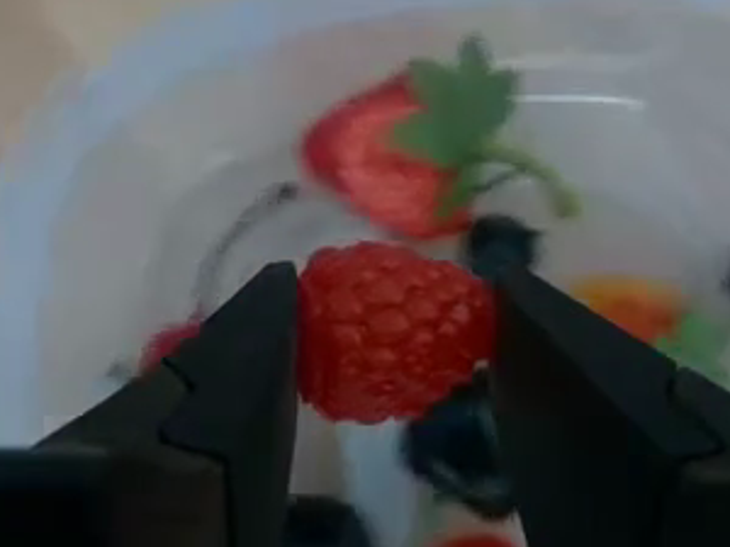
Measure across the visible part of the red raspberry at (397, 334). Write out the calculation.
Physical size ≈ 2.1 cm
Edges: (397, 246), (397, 419)
Size in pixels = 419 − 246 = 173 px
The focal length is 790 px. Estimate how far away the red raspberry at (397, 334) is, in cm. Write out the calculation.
Depth = focal length × physical size / size in pixels = 790 × 2.1 / 173 = 9.6 cm
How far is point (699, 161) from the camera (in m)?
0.161
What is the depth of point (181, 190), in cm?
16.6
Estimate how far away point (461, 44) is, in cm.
17.2
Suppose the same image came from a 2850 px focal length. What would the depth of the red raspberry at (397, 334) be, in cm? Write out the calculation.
Depth = focal length × physical size / size in pixels = 2850 × 2.1 / 173 = 34.6 cm
